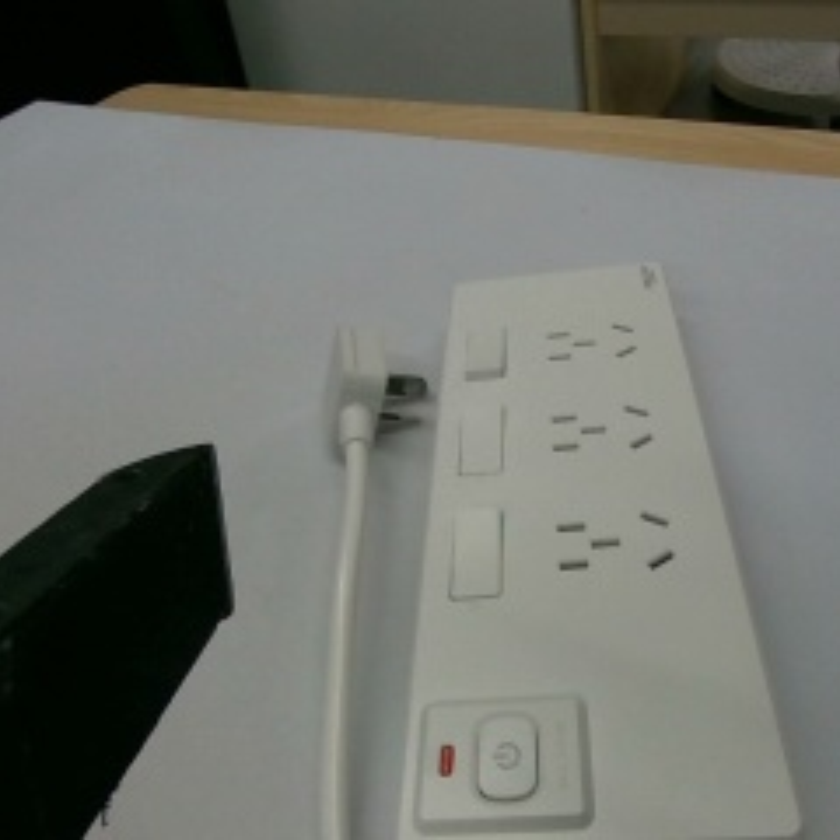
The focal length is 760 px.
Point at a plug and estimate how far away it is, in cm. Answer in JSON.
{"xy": [369, 390], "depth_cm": 26.4}
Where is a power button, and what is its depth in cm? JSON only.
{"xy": [505, 761], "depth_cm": 16.6}
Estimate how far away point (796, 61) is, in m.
1.800
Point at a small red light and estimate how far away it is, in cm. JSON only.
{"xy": [442, 761], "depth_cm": 16.9}
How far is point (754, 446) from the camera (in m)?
0.259
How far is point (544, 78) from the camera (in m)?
1.531
